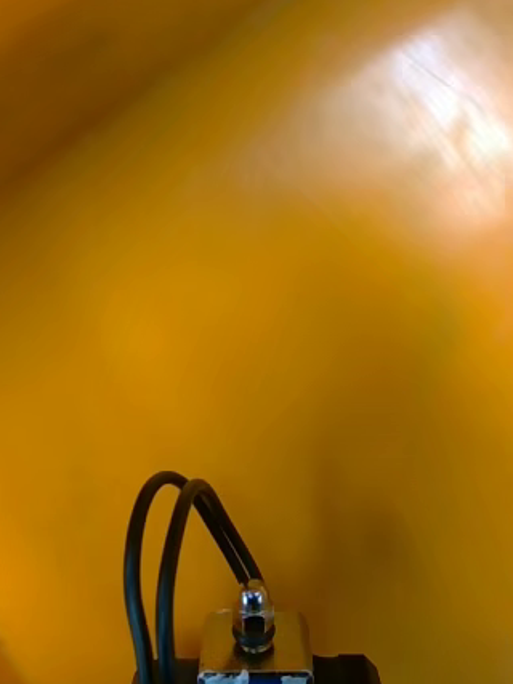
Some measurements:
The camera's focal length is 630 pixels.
Looking at the surface at (80,668) and the surface at (491,77), the one further back is the surface at (80,668).
The estimated depth of the surface at (294,430) from the camera is 4 inches.
The Euclidean distance from the surface at (383,604) to the surface at (491,77) measures 3 inches.
The real-world distance between the surface at (48,402) and the surface at (331,36) is approximately 3 inches.
The estimated depth of the surface at (331,36) from the camera is 4 inches.
Seen from the camera, the surface at (329,502) lies at a depth of 4 inches.
The surface at (48,402) sits 4 inches from the camera.
